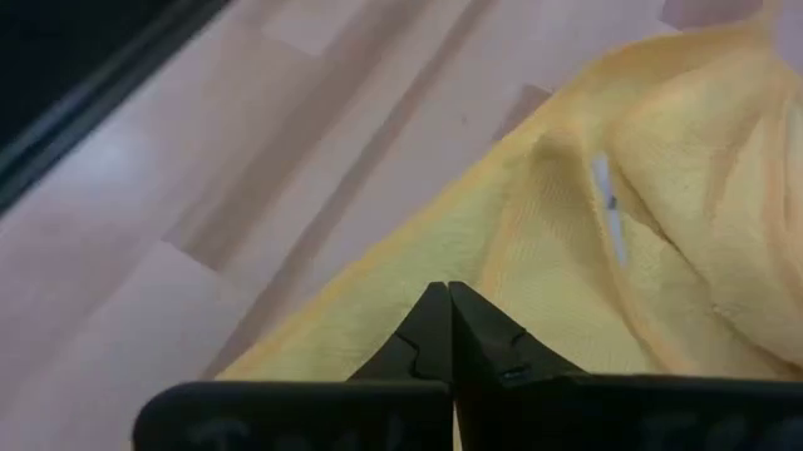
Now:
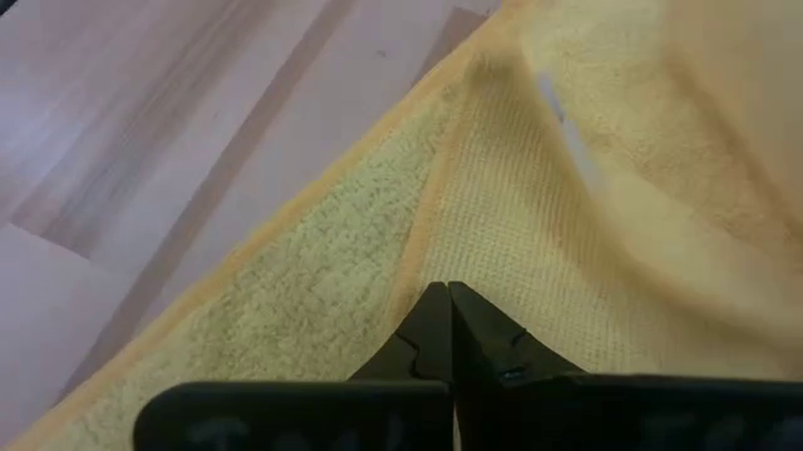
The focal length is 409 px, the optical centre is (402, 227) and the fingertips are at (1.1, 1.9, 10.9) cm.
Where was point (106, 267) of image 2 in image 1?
[233, 283]
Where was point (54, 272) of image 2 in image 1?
[194, 284]
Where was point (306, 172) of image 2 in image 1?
[398, 218]
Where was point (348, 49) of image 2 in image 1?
[435, 115]
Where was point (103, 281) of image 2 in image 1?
[232, 295]
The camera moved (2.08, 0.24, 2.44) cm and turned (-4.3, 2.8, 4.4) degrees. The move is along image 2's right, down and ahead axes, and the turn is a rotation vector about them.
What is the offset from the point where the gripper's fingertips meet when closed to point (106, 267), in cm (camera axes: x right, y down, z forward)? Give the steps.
In image 1: (233, 283)
Lens distortion: small
Without the rotation = (233, 283) rotated by (4.3, -2.8, -4.4) degrees = (214, 267)
Shift in x = 214 − 106 = 108 px
Pixels from centre = 214 − 402 = -188 px
Depth = (focal length × move right − pixels from centre × move ahead) / shift = (409 × 2.08 − (-188) × 2.44) / 108 = (850.72 − (-458.72)) / 108 = 1309.44 / 108 = 12.1 cm
Right of the camera = (x − centre x) × depth / focal length = (106 − 402) × 12.1 / 409 = -8.8 cm
Down from the camera = (y − centre y) × depth / focal length = (267 − 227) × 12.1 / 409 = 1.2 cm
Offset = (right, down, depth) − fingertips = (-8.8, 1.2, 12.1) − (1.1, 1.9, 10.9) = (-9.9, -0.7, 1.2) cm
Between the fingers? no
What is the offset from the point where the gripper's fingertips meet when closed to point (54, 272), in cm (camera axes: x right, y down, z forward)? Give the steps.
In image 1: (194, 284)
Lens distortion: small
Without the rotation = (194, 284) rotated by (4.3, -2.8, -4.4) degrees = (174, 271)
Shift in x = 174 − 54 = 120 px
Pixels from centre = 174 − 402 = -228 px
Depth = (focal length × move right − pixels from centre × move ahead) / shift = (409 × 2.08 − (-228) × 2.44) / 120 = (850.72 − (-556.32)) / 120 = 1407.04 / 120 = 11.7 cm
Right of the camera ≈ -10.1 cm
Down from the camera ≈ 1.3 cm
Offset = (right, down, depth) − fingertips = (-10.1, 1.3, 11.7) − (1.1, 1.9, 10.9) = (-11.2, -0.6, 0.8) cm
Between the fingers? no
